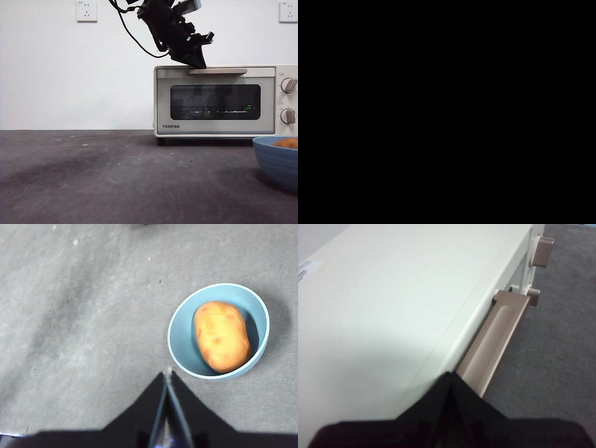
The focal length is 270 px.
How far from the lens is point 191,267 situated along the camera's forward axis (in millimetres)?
430

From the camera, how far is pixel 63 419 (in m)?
0.436

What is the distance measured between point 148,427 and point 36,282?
2.120 ft

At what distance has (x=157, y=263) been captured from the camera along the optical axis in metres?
0.473

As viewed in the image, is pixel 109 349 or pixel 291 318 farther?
pixel 109 349

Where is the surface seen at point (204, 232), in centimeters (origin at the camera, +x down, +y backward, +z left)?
(-17.5, -44.5, -9.4)

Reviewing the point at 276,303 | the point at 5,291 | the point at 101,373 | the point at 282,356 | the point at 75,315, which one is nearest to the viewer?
the point at 282,356

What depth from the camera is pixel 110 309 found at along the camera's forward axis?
1.597 ft

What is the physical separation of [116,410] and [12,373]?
27.0cm

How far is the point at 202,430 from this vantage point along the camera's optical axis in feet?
0.262

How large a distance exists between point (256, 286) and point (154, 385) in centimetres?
29.6

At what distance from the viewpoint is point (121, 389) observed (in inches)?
15.90

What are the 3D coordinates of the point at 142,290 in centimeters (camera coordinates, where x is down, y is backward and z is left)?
(-7.9, -46.4, 1.1)

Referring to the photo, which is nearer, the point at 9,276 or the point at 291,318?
the point at 291,318

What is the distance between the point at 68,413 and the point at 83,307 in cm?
19.7

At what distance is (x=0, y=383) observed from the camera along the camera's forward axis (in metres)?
0.556

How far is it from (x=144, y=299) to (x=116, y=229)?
0.217 m

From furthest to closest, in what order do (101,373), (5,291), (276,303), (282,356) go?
(5,291), (101,373), (276,303), (282,356)

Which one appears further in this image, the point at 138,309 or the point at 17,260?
the point at 17,260

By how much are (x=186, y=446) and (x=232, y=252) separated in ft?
1.226

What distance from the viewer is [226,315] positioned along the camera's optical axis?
0.983 ft

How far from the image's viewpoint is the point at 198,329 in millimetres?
315

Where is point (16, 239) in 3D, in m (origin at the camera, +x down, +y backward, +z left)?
(-0.281, -0.809, 0.385)
